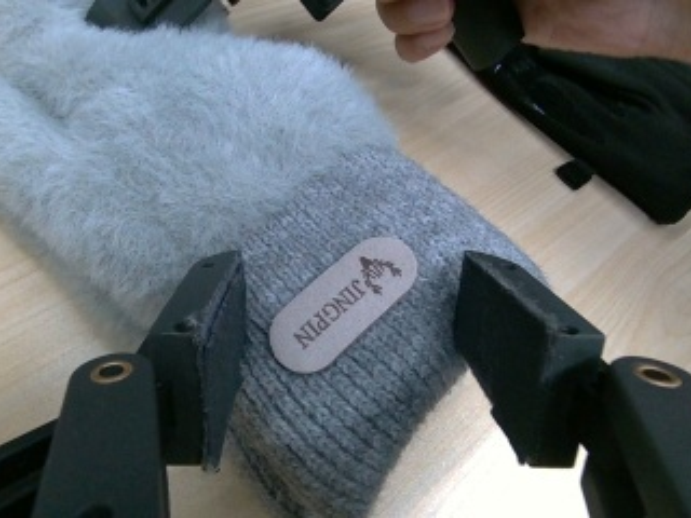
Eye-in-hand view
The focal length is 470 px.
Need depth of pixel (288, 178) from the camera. Depth: 5.5 inches.
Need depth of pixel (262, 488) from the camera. Depth: 4.6 inches.
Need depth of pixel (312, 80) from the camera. Depth: 6.5 inches.
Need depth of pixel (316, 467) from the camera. Depth: 3.5 inches.
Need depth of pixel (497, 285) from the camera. Depth: 3.5 inches.
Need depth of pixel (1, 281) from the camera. Depth: 5.7 inches.
